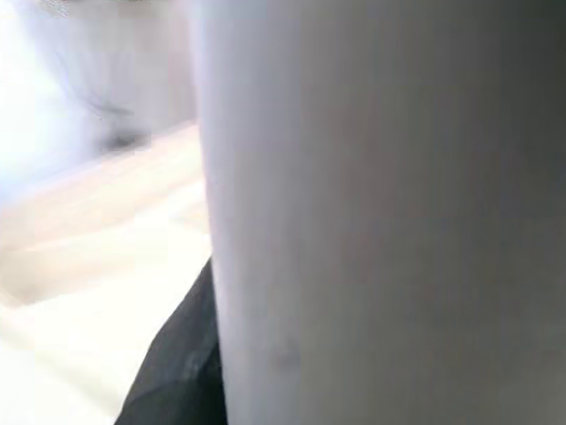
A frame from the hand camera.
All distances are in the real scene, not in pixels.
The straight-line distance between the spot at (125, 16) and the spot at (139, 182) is 63.1 centimetres.
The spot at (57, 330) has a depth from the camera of 21.1 centimetres.
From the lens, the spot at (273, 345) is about 6.3 centimetres away.
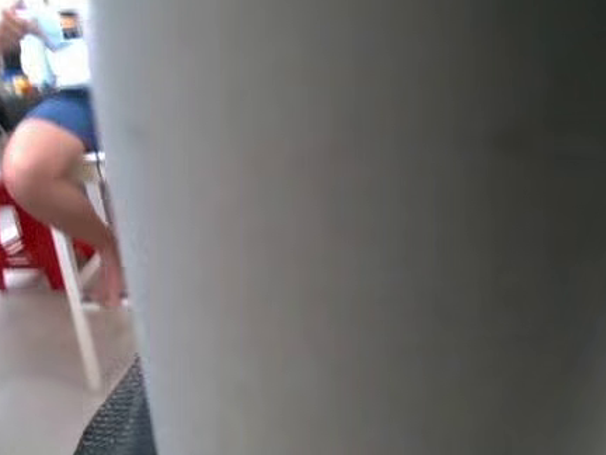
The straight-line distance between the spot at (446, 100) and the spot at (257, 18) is 1.6 centimetres.
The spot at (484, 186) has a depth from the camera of 4.7 centimetres.
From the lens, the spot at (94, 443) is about 6.8 centimetres away.
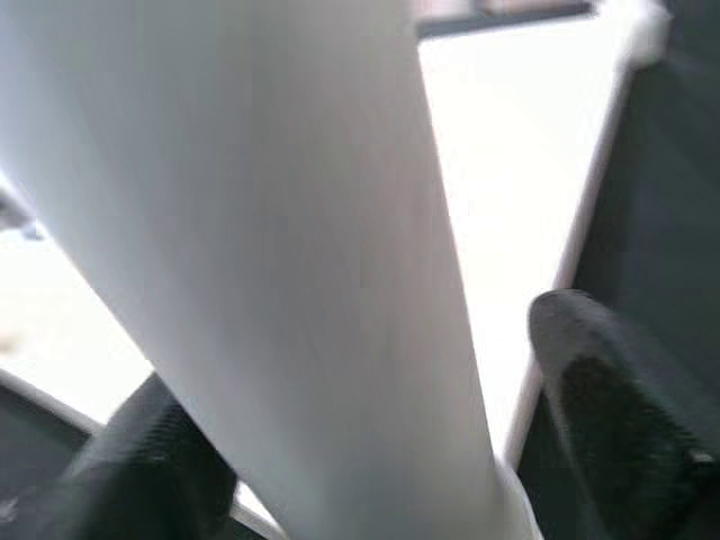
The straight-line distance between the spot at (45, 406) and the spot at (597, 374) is 22.5 centimetres.
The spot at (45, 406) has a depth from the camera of 20.1 centimetres.
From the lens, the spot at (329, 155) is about 4.7 centimetres away.
